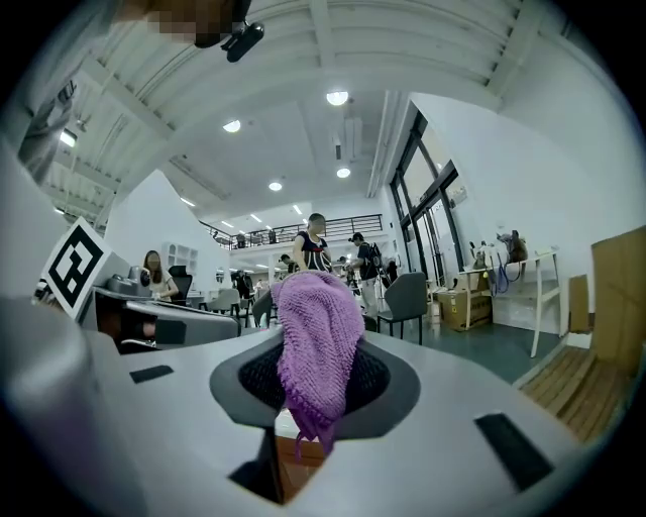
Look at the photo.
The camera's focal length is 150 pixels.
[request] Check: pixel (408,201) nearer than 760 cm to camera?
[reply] yes
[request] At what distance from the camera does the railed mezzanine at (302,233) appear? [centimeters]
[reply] 151.7 cm
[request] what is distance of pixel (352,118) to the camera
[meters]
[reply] 3.402 m
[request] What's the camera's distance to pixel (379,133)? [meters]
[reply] 3.618 m
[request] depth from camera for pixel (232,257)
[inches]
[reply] 229.6 in
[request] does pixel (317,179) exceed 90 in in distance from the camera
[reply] yes
